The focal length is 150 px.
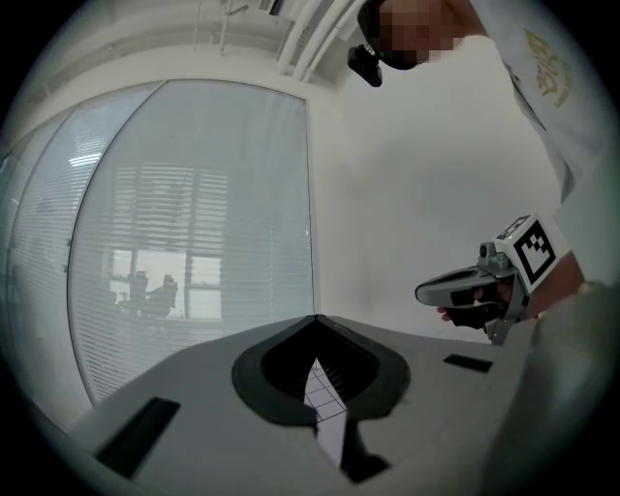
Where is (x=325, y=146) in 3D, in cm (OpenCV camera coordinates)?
(7.5, -56.9, 74.2)

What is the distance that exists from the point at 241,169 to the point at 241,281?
17.07 inches

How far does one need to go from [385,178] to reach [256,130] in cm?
66.6

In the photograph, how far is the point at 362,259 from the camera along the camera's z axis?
67.6 centimetres

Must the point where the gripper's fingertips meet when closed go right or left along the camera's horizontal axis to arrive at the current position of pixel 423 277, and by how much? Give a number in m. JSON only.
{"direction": "right", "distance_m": 0.396}

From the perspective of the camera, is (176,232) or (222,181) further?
(222,181)

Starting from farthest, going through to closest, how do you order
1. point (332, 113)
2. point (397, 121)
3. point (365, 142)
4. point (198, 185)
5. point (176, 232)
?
point (332, 113) → point (365, 142) → point (397, 121) → point (198, 185) → point (176, 232)

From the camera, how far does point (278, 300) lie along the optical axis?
48.2 centimetres

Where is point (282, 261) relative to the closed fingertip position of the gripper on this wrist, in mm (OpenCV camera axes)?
(-114, 1, 406)

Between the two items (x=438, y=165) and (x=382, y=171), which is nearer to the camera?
(x=438, y=165)

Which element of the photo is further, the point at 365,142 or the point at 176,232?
the point at 365,142

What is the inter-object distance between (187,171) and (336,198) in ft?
2.13

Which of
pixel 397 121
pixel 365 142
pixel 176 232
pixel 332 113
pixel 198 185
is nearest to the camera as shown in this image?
pixel 176 232

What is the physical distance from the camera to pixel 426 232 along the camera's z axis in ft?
1.49

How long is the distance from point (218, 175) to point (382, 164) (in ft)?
2.41

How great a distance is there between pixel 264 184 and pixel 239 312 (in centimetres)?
48.0

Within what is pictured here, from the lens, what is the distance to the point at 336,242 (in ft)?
2.07

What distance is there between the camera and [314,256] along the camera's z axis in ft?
1.88

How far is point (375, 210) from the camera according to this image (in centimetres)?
66.0

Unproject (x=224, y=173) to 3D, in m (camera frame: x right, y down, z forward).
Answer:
(-0.337, -0.278, 0.480)

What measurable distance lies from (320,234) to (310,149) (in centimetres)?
47.2

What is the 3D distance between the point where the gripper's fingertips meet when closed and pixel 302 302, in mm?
437

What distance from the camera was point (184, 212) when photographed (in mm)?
398

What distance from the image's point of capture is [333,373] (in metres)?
0.08

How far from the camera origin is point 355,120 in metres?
0.80

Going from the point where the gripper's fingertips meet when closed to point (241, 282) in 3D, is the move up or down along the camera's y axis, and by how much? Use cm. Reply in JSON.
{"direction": "down", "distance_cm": 6.6}

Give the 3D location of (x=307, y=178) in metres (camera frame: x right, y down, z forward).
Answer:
(-0.020, -0.311, 0.638)
